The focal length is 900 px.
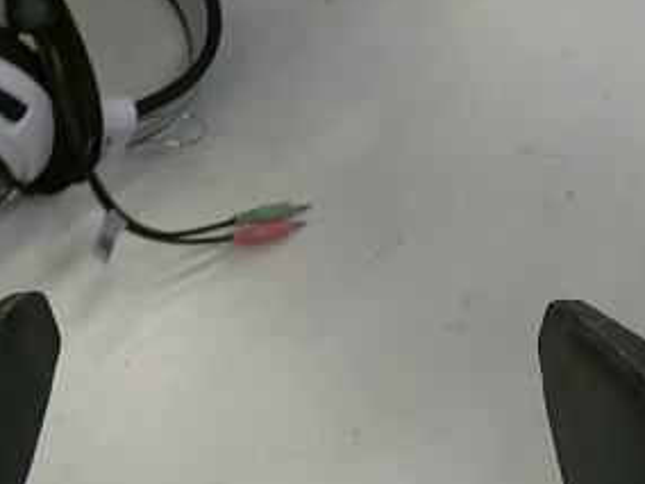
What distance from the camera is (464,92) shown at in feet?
1.710

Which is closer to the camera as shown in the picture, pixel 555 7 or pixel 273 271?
pixel 273 271

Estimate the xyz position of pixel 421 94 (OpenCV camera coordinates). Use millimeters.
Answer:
(57, -85, 511)

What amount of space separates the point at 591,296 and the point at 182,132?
23.7 centimetres

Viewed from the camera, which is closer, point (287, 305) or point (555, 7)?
point (287, 305)

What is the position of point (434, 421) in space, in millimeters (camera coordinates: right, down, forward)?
(54, 86, 432)

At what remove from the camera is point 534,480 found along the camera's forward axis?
1.428ft

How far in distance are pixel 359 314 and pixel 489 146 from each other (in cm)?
13.6

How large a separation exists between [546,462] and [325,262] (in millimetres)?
147

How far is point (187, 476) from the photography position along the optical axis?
388 millimetres

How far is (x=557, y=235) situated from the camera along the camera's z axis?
49.9cm

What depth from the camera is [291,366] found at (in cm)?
42.2

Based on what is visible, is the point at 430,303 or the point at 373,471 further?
the point at 430,303

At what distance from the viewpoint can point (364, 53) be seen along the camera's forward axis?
1.679 ft

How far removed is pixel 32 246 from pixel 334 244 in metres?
0.147

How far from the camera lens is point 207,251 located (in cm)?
43.3

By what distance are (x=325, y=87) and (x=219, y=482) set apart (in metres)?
0.221

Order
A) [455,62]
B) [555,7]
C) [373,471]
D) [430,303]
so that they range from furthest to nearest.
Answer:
[555,7]
[455,62]
[430,303]
[373,471]

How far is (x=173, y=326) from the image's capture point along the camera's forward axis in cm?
41.3

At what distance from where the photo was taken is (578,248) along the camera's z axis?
1.638ft

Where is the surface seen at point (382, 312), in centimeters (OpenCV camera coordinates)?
(3.0, 3.5, 44.8)

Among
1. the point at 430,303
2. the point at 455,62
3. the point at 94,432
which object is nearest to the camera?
the point at 94,432

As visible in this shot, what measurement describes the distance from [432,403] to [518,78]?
21.5 cm
